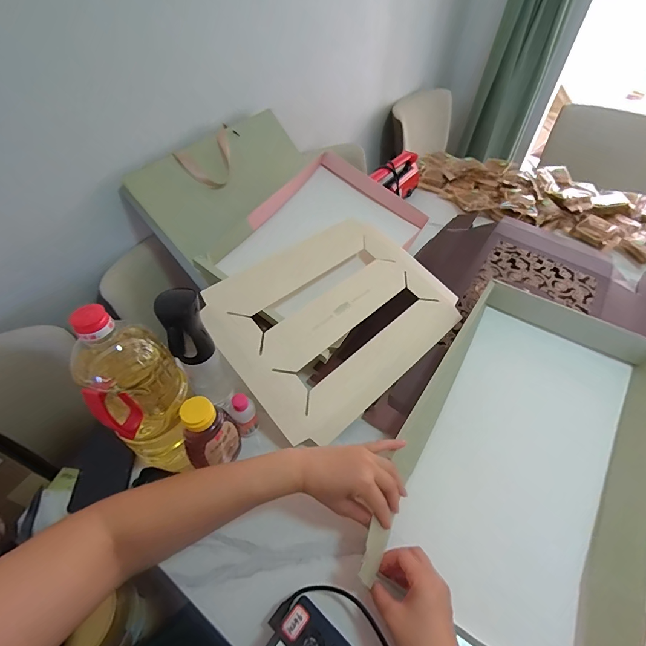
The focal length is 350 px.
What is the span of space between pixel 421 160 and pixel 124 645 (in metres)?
1.325

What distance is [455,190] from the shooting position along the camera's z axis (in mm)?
1030

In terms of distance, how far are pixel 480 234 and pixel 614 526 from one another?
0.637 metres

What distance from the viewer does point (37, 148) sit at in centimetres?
47.0

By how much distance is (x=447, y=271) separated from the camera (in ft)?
2.487

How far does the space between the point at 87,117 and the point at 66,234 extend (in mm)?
270

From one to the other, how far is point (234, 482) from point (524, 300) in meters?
0.628

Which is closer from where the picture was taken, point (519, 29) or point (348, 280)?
point (348, 280)

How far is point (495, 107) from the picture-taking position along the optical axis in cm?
152.9

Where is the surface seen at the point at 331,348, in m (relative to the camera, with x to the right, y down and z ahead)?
(0.015, 0.043, 0.601)

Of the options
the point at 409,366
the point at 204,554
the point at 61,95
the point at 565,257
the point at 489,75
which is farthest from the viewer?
the point at 489,75

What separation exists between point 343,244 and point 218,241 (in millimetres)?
247

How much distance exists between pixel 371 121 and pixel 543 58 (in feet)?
2.524

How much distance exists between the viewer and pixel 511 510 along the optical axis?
0.676 metres

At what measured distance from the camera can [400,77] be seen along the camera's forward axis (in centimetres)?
128.3

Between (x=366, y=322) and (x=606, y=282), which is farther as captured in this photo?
(x=606, y=282)

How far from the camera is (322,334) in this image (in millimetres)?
599

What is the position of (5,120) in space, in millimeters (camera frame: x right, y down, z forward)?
(-330, -211, 364)

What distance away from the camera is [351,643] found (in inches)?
15.37

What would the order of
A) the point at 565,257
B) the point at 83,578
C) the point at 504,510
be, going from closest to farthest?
the point at 83,578
the point at 504,510
the point at 565,257

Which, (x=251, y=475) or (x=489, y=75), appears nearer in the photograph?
(x=251, y=475)

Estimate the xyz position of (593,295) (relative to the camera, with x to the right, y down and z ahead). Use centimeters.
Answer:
(55.0, -5.6, 71.0)

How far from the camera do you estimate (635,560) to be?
393 mm
